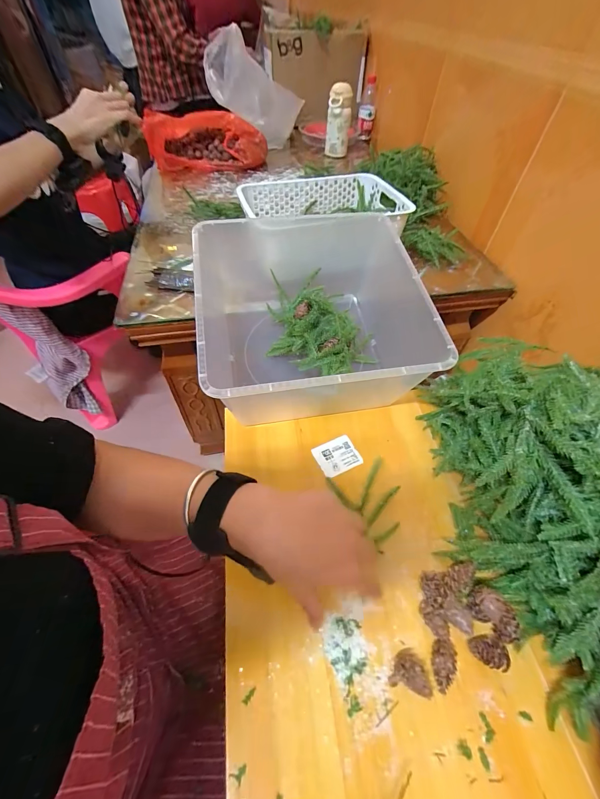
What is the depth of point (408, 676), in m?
0.283
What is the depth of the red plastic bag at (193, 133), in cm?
101.4
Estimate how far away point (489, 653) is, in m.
0.296
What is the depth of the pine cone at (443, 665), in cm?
30.0
